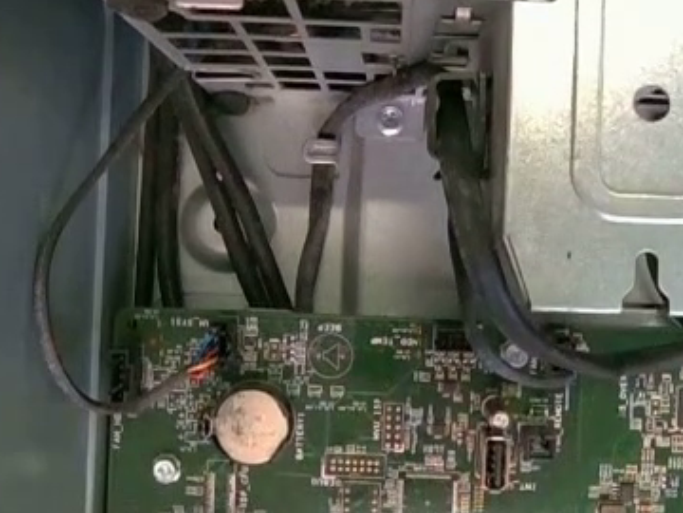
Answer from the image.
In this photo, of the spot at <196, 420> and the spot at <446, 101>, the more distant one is the spot at <196, 420>.
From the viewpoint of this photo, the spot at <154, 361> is 21cm away.
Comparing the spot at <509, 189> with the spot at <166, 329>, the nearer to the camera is the spot at <509, 189>.
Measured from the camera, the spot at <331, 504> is 21cm away.
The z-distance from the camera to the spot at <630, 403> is 20cm.
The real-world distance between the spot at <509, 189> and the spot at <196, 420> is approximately 12cm.
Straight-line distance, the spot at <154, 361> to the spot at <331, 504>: 6cm.
